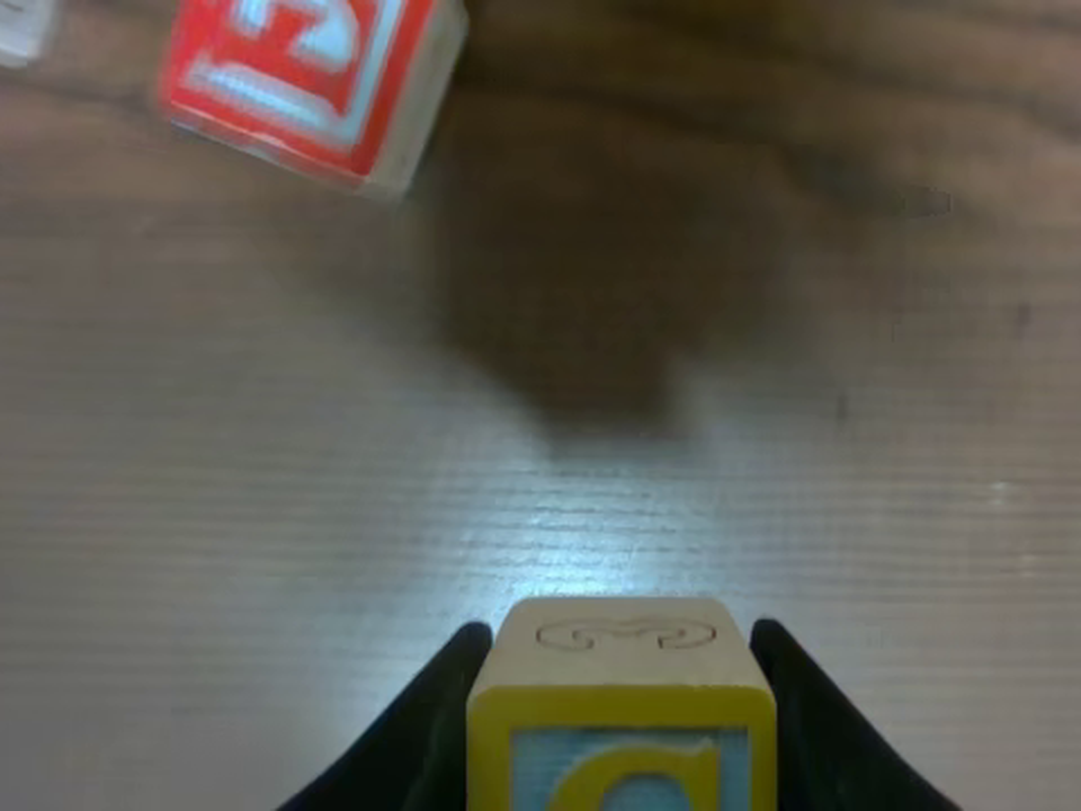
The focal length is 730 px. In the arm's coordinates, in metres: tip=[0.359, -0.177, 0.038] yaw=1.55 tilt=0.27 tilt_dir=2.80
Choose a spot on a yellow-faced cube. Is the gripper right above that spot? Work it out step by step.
Yellow-faced cube: at (620, 701)
Where the gripper would land: (583, 532)
Gap right in the image ≈ 0.000 m
Gap up in the image ≈ 0.011 m, after correcting for the viewing angle (in raw pixels, the point is below the landing spot)
Image right, in the arm's axes = (cos(yaw), sin(yaw)) = (cos(1.55), sin(1.55)) = (0.021, 1.000)
Image up, in the arm's axes = (-sin(yaw), cos(yaw)) = (-1.000, 0.021)
Move = gap right × image right + gap up × image up = 0.000 × (0.021, 1.000) + 0.011 × (-1.000, 0.021) = (-0.011, 0.000) m
Goal = tip + move = (0.359, -0.177) + (-0.011, 0.000) = (0.348, -0.177) m
Length of the move = √((-0.011)² + 0.000²) = 0.011 m
Lined up (within 0.02 m)? 0.011 < 0.02, so yes
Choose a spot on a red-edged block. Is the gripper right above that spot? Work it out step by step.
Red-edged block: at (305, 79)
Where the gripper would land: (583, 532)
Gap right in the image ≈ -0.038 m
Gap up in the image ≈ 0.074 m
Image right, in the arm's axes = (cos(yaw), sin(yaw)) = (cos(1.55), sin(1.55)) = (0.021, 1.000)
Image up, in the arm's axes = (-sin(yaw), cos(yaw)) = (-1.000, 0.021)
Move = gap right × image right + gap up × image up = -0.038 × (0.021, 1.000) + 0.074 × (-1.000, 0.021) = (-0.075, -0.036) m
Goal = tip + move = (0.359, -0.177) + (-0.075, -0.036) = (0.284, -0.213) m
Length of the move = √((-0.075)² + (-0.036)²) = 0.083 m
Lined up (within 0.02 m)? 0.083 ≥ 0.02, so no
